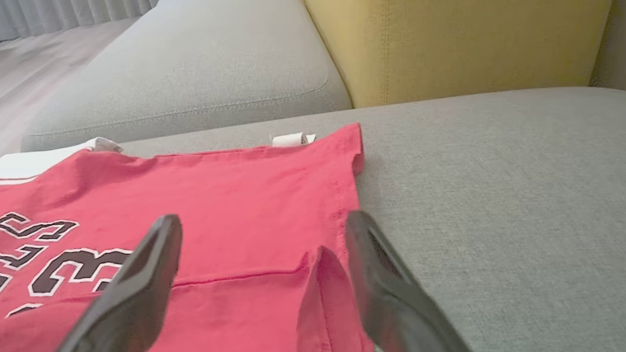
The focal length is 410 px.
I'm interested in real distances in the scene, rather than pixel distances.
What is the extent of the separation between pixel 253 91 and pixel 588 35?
1.469ft

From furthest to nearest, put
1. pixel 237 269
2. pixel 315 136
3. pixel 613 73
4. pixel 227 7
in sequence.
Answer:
pixel 227 7
pixel 613 73
pixel 315 136
pixel 237 269

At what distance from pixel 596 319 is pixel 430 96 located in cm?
40.8

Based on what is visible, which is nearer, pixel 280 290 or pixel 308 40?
pixel 280 290

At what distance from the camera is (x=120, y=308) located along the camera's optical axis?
73 millimetres

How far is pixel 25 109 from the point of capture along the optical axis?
5.722 ft

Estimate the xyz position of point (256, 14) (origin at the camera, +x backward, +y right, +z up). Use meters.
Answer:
(-1.018, -0.142, 0.403)

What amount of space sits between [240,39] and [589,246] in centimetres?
71.1

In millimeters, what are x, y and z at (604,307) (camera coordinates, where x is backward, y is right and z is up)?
(-219, 146, -67)

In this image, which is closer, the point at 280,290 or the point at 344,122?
the point at 280,290

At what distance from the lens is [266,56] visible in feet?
2.351

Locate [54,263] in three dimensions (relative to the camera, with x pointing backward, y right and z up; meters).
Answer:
(-0.260, -0.180, -0.061)

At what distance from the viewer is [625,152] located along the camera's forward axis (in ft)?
1.108

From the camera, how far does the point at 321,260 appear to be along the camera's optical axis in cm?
22.5

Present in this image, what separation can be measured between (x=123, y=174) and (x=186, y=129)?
10.87 inches

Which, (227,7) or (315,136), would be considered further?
(227,7)

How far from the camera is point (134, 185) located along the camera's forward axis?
1.107ft

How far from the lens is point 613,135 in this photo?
1.190 ft

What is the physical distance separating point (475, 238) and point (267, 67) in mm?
503

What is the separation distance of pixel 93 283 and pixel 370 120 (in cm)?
29.7

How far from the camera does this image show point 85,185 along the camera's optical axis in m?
0.336

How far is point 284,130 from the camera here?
0.423m

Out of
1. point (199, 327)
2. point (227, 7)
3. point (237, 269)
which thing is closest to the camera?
point (199, 327)
